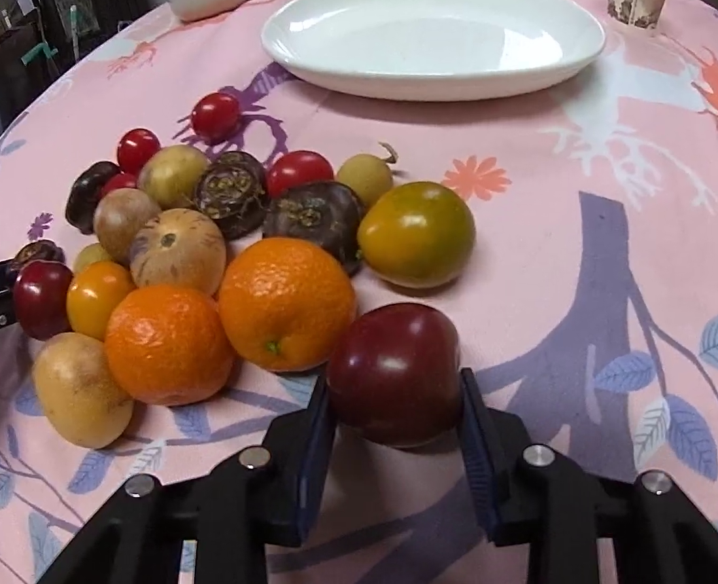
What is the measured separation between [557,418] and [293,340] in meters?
0.090

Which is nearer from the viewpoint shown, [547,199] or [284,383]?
[284,383]

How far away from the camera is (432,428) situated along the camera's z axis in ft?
0.320

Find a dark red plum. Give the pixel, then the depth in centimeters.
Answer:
[394, 372], 9.5 centimeters

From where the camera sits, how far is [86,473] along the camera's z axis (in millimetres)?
128

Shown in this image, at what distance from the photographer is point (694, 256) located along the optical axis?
13.5 cm

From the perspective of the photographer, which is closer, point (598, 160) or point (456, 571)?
point (456, 571)

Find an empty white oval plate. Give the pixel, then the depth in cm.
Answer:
[433, 35], 26.5 cm

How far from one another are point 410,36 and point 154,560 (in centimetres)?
33.4

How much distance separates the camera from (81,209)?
0.192 metres

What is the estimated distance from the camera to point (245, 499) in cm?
6.5

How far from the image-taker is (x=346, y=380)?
0.101 m

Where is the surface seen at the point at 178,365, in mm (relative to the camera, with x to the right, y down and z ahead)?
(-57, 23, 116)

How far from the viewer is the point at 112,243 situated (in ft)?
0.529

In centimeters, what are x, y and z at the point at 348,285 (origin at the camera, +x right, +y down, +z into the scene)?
(-0.3, -0.2, 12.7)

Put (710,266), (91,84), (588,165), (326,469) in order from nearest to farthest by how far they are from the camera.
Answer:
(326,469) < (710,266) < (588,165) < (91,84)

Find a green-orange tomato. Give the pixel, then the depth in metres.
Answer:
(417, 234), 0.130 metres

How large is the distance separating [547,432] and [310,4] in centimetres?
36.4

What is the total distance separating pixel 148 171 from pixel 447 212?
15.4cm

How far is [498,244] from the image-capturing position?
6.18 inches
